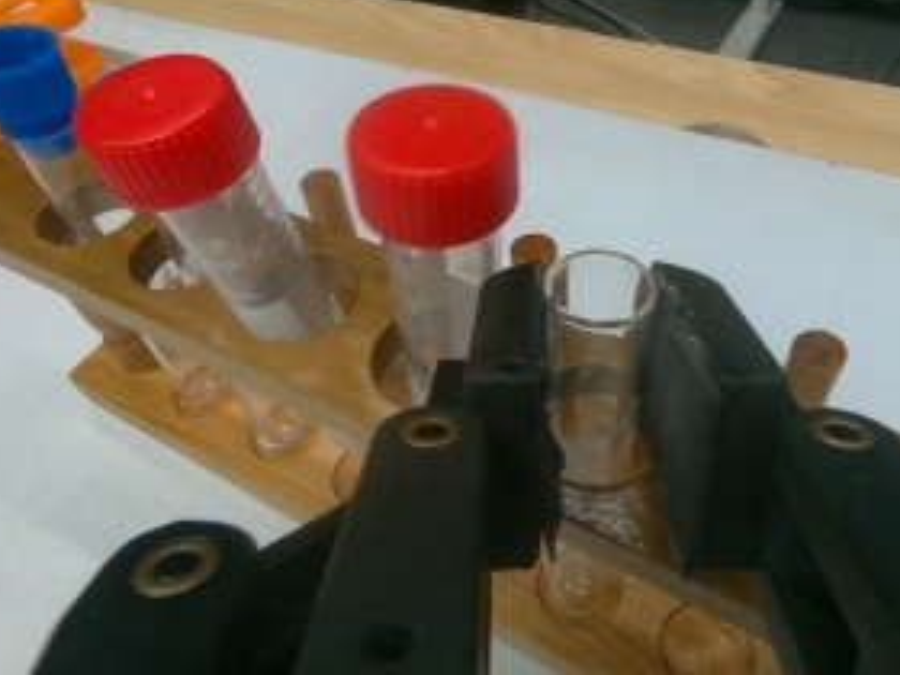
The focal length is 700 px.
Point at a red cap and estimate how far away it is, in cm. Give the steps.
Position in the image: (429, 136)
Edges: (351, 165), (515, 165)
Size in the image = 515 - 351 = 164 px
Actual size ≈ 1.9 cm
Distance from the camera = focal length · actual size / size in the image = 700 · 1.9 / 164 = 8.1 cm
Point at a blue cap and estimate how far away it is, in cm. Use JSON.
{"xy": [8, 62], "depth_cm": 11.8}
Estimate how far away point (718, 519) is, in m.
0.077
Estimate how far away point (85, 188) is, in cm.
13.8
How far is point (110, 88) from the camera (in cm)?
9.1
